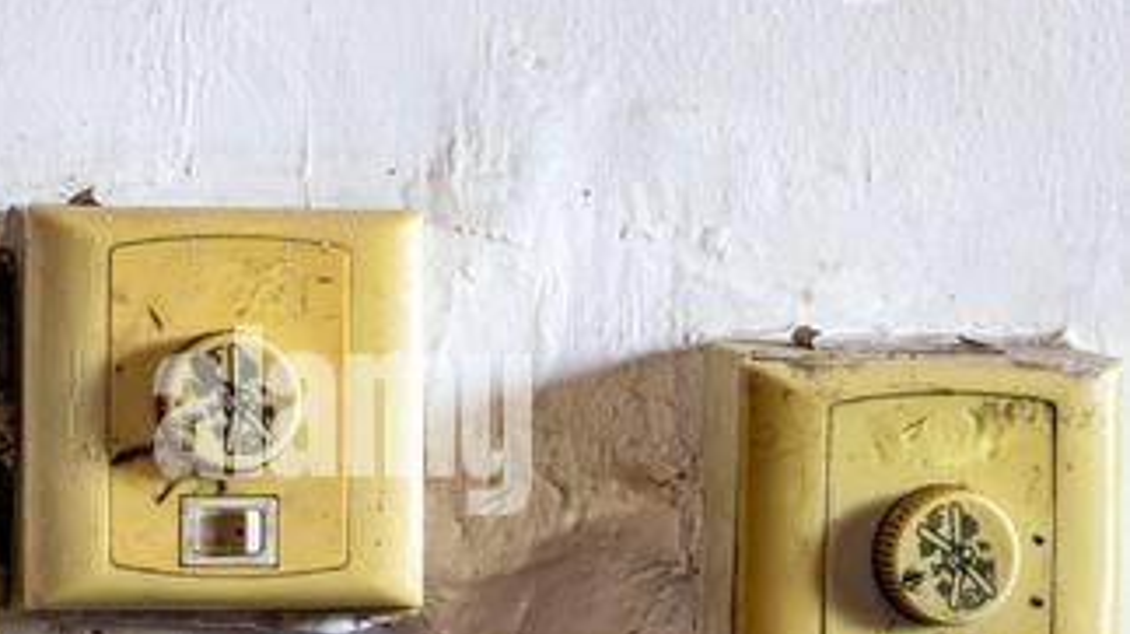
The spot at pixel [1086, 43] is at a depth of 70.5 cm.
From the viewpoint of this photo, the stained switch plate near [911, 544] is 66.9 cm away.
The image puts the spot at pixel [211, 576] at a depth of 67.4 cm.
